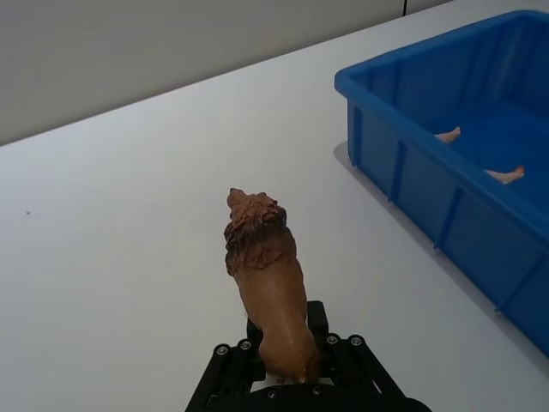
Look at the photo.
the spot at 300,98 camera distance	13.4 inches
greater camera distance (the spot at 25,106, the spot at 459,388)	the spot at 25,106
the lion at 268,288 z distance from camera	5.5 inches
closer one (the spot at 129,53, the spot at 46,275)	the spot at 46,275
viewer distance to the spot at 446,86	10.4 inches
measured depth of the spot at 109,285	8.3 inches
